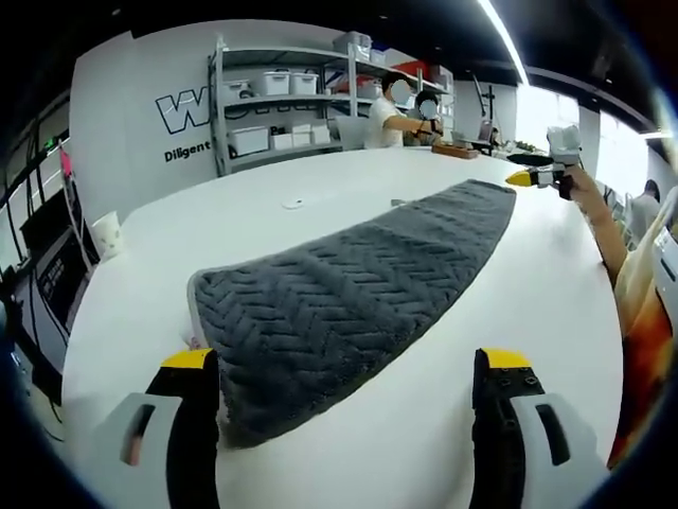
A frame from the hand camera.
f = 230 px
Can you tell how far the surface at (364, 395) is from the camera (metres)? Just the number. 0.125
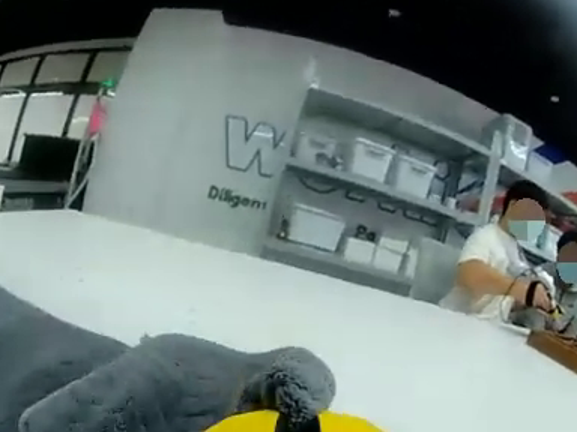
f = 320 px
Can you tell how far the surface at (374, 351) is from the camera (metres)? Just the number. 0.437
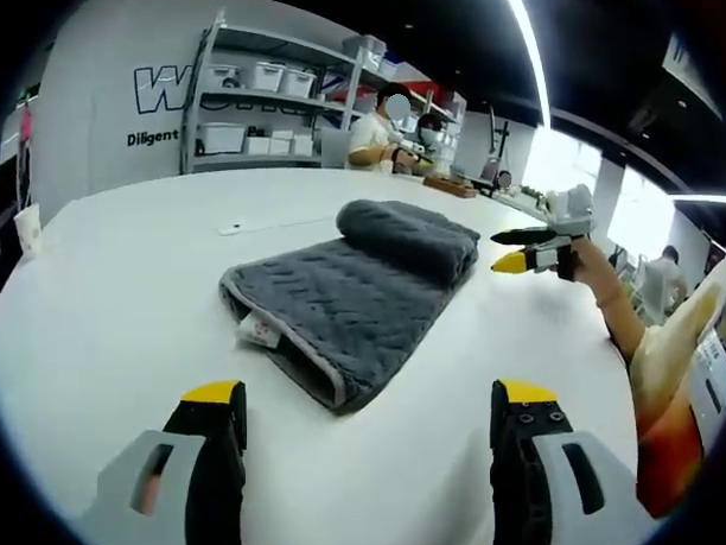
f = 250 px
Can you tell how far the surface at (306, 111) is from the camera (metres)? Just the number. 2.510
